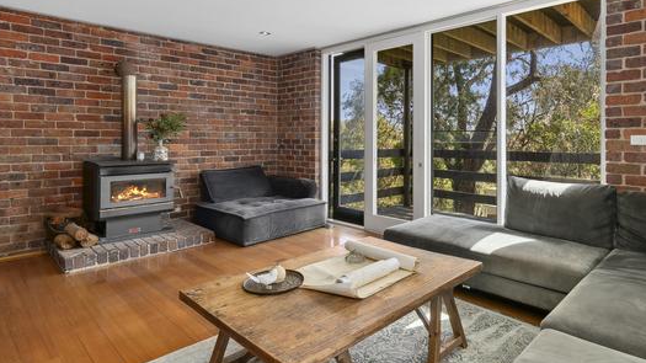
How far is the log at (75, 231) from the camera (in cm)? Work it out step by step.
Edge pixels: (67, 223), (86, 238)
Actual size ≈ 22.6 cm
Size in pixels = √((86 - 67)² + (238 - 223)²) = 24 px
Focal length ≈ 400 px
Depth = focal length · actual size / size in pixels = 400 · 22.6 / 24 = 376.7 cm
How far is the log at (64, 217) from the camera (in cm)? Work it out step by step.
Edge pixels: (45, 215), (82, 215)
Actual size ≈ 36.6 cm
Size in pixels = 82 - 45 = 37 px
Depth = focal length · actual size / size in pixels = 400 · 36.6 / 37 = 395.7 cm
